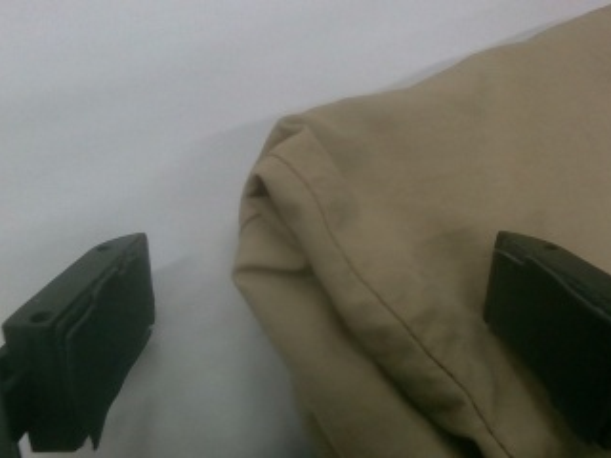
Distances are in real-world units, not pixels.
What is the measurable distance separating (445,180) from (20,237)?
0.365 feet

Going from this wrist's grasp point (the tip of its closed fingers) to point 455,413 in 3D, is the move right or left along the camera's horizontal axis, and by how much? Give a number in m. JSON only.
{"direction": "right", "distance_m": 0.026}

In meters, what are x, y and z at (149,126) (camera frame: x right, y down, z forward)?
(-0.047, -0.031, 0.123)

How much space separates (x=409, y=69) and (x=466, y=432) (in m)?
0.120

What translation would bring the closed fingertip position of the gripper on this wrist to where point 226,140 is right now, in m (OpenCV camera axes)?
(-0.027, -0.035, 0.012)

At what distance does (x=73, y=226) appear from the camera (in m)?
0.108

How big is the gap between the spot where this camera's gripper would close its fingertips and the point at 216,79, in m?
0.068

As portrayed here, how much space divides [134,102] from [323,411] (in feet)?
0.341

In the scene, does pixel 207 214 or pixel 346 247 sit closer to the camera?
pixel 346 247

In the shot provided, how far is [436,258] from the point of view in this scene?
0.099 metres

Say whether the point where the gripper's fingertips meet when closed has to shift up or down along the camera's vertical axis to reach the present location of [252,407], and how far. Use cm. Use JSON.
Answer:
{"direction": "down", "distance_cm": 3.6}

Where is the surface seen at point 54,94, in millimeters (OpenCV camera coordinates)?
(-77, -41, 121)

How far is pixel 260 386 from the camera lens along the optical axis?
0.334ft

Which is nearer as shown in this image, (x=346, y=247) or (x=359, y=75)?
(x=346, y=247)

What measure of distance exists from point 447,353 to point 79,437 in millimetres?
65

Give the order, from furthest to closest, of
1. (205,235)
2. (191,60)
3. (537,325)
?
(191,60), (205,235), (537,325)

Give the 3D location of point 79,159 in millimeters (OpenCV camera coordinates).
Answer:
(-65, -20, 115)

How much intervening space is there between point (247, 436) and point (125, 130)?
3.61 inches

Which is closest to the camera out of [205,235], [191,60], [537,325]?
[537,325]

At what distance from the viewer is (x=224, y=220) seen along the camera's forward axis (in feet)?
0.382

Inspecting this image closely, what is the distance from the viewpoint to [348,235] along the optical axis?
82 mm

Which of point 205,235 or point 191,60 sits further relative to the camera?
point 191,60

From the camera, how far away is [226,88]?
0.439 feet

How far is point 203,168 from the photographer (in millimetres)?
121

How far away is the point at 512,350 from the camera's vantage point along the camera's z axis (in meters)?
0.089

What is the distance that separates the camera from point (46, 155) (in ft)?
0.373

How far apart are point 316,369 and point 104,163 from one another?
84 mm
